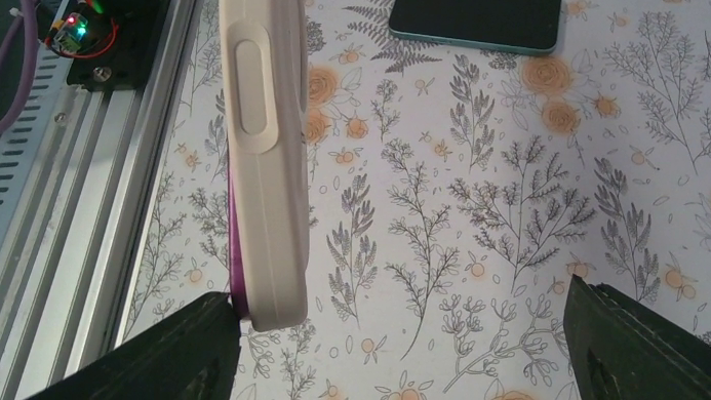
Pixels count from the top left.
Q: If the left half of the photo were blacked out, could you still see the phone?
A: yes
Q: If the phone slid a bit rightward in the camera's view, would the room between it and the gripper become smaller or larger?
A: larger
